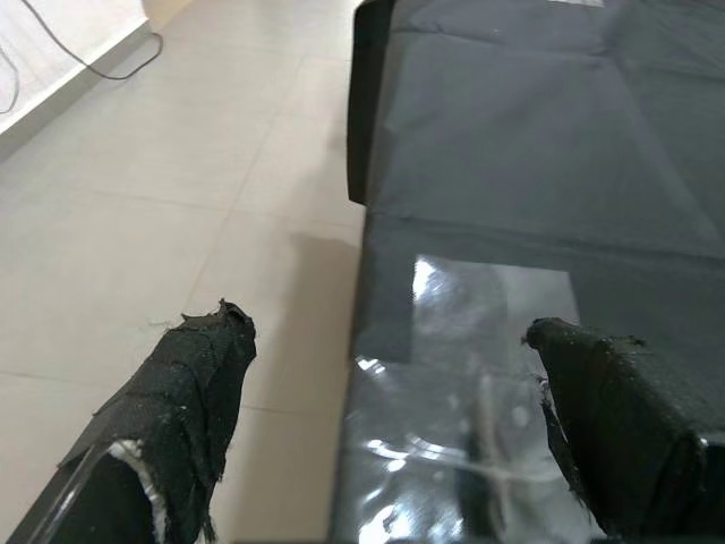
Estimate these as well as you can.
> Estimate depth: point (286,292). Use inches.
39.5 inches from the camera.
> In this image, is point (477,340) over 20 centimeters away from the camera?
no
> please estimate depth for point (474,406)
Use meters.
Roughly 0.146 meters from the viewpoint.
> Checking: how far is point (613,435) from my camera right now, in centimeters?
Point (613,435) sits about 7.4 centimeters away.
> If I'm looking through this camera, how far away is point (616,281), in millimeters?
187 millimeters, roughly.
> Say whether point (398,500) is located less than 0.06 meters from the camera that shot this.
no
